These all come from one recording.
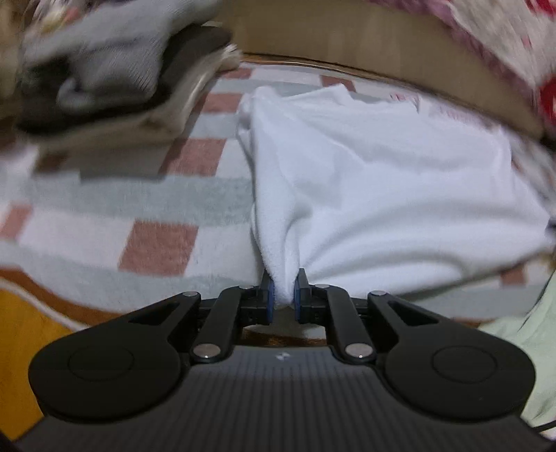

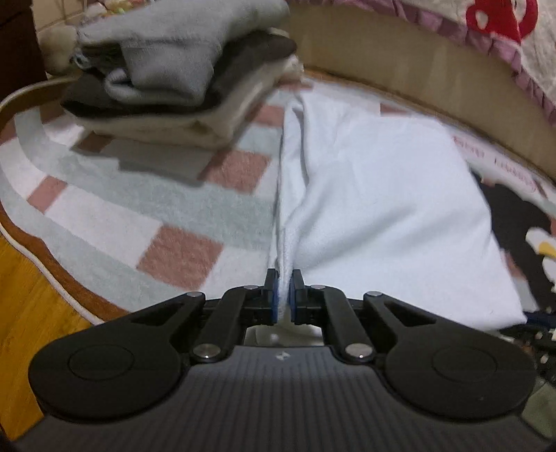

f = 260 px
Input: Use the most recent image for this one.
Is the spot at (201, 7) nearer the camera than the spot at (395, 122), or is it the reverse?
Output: spot at (201, 7)
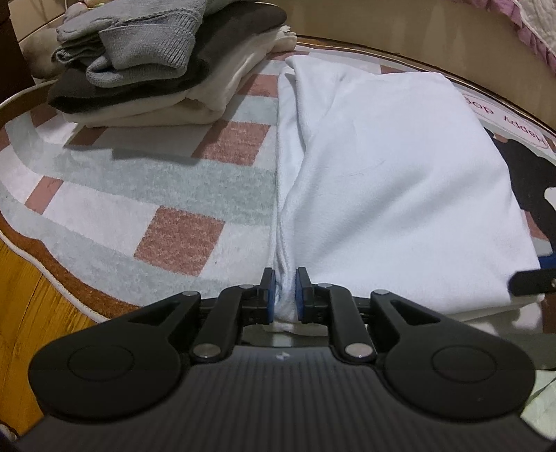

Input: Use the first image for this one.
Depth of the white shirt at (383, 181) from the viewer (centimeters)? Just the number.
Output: 24.5
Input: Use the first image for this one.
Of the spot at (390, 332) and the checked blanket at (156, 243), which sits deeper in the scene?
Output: checked blanket at (156, 243)
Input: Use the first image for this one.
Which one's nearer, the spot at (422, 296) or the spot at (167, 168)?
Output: spot at (422, 296)
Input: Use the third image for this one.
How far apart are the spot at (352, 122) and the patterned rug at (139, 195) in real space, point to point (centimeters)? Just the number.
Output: 20.7
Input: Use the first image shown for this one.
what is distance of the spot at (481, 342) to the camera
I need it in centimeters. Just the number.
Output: 5.2
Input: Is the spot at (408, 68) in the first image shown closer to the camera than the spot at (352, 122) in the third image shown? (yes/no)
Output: No.
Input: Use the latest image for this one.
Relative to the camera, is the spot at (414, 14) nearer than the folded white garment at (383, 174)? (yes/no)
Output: No.
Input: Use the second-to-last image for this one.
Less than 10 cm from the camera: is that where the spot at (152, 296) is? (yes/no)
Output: No.
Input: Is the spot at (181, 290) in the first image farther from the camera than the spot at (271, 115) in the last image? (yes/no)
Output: No.
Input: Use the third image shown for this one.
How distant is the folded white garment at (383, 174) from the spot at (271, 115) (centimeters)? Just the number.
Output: 17.6
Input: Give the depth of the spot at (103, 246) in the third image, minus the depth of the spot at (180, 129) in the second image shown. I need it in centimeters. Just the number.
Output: -8.5
